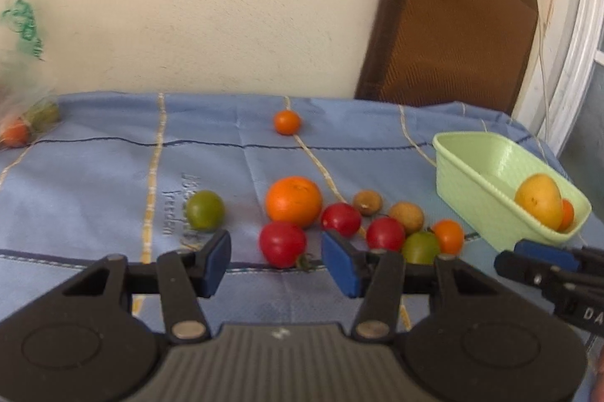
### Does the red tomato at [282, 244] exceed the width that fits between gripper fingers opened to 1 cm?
yep

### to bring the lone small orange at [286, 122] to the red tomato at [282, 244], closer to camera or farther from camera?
closer

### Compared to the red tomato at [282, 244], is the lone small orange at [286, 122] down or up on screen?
up

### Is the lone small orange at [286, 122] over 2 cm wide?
yep

